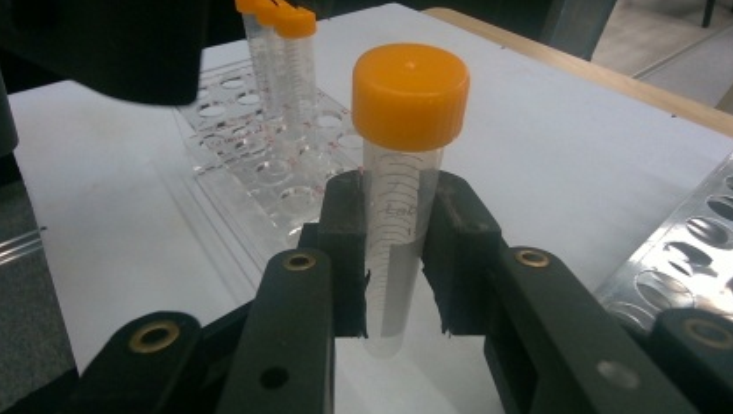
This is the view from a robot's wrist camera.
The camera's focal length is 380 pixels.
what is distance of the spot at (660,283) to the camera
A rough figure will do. 139 mm.
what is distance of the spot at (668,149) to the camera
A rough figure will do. 326 mm.
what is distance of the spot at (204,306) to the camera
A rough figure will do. 208 mm.
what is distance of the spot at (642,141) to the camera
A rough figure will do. 335 mm.
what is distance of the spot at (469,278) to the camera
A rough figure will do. 79 mm.
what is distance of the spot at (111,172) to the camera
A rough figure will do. 284 mm.
